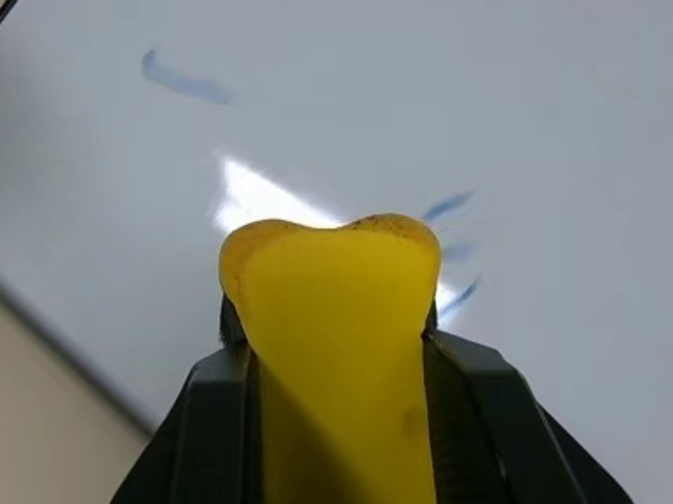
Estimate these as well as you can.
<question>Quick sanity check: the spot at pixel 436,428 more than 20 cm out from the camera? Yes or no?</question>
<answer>No</answer>
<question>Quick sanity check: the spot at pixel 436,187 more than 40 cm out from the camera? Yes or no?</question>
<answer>No</answer>
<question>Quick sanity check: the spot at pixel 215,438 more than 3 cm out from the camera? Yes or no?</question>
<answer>Yes</answer>
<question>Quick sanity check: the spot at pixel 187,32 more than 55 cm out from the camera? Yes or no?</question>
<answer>No</answer>
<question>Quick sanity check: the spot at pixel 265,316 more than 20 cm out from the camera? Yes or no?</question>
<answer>No</answer>
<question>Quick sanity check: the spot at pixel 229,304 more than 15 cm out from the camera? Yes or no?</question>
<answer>No</answer>
